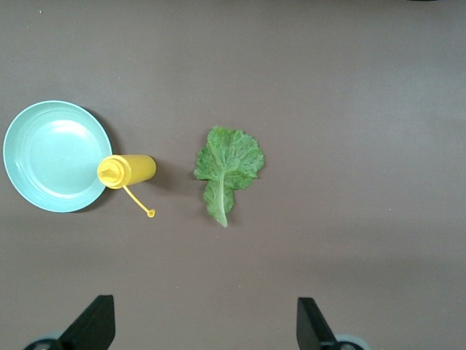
Prompt: Give me the side offset to the green lettuce leaf at x=230, y=160, measured from the fingertips.
Response: Right 1.6cm.

Prompt: By how much should the gripper move forward to bring its tips level with the green lettuce leaf at x=230, y=160?
Response: Around 39.5cm.

Prompt: Based on the hand-eye camera, up or down to aim at the green lettuce leaf at x=230, y=160?
Response: Up.

